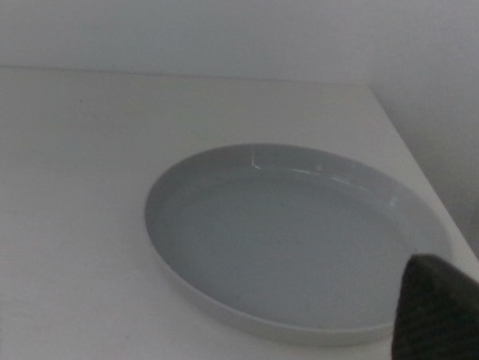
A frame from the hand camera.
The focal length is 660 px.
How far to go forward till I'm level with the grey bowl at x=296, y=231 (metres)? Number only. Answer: 0.274
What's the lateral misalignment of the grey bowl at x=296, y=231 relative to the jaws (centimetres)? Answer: 7.8 to the right
